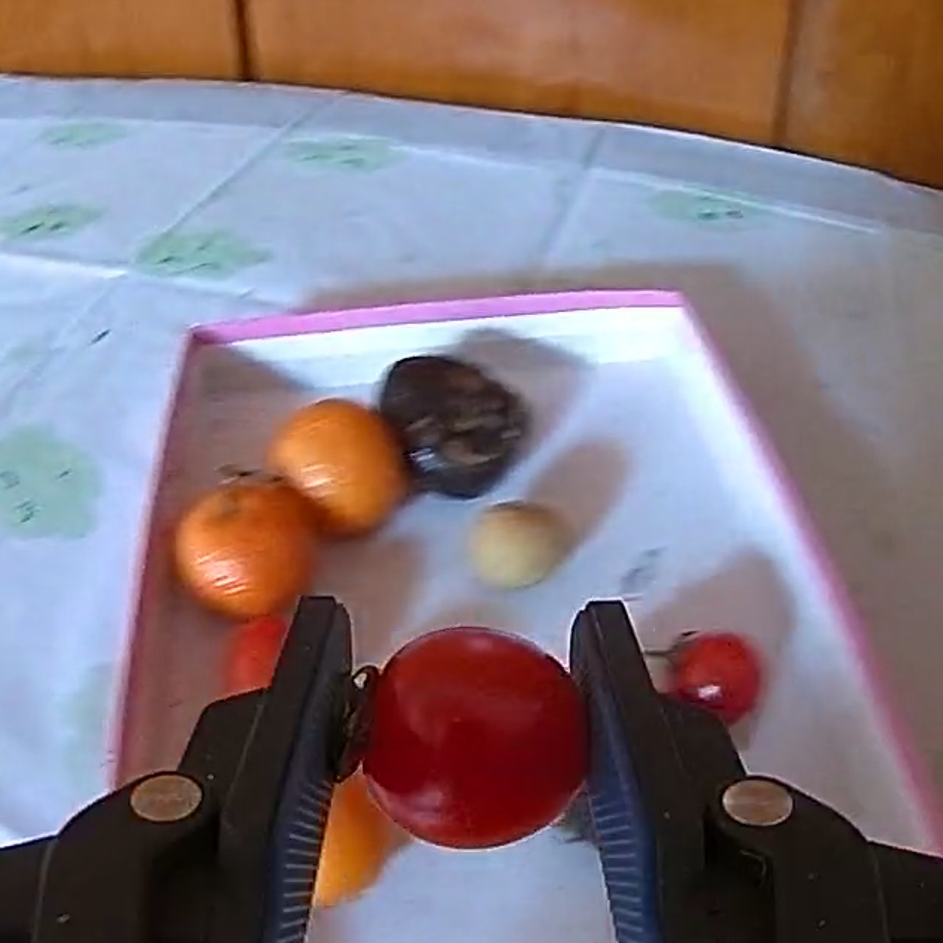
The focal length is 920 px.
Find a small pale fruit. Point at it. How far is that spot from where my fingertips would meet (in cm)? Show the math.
Where the fingertips would meet: pixel (453, 620), depth ≈ 13.1 cm
Small pale fruit: pixel (521, 542), depth ≈ 26.0 cm
Forward = object depth - fingertip depth = 26.0 - 13.1 = 12.9 cm
Right of the fingertips ≈ 1.9 cm
Down from the fingertips ≈ 1.1 cm
Distance = sqrt(forward^2 + right^2 + down^2) = sqrt(12.9^2 + 1.9^2 + 1.1^2) = 13.1 cm
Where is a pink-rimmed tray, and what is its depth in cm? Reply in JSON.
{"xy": [794, 530], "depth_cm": 25.4}
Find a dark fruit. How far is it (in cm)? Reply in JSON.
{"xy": [457, 405], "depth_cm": 29.7}
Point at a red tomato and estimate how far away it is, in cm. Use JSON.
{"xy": [476, 739], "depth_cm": 10.0}
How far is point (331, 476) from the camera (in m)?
0.27
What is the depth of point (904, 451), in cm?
32.6
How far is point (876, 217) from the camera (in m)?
0.47
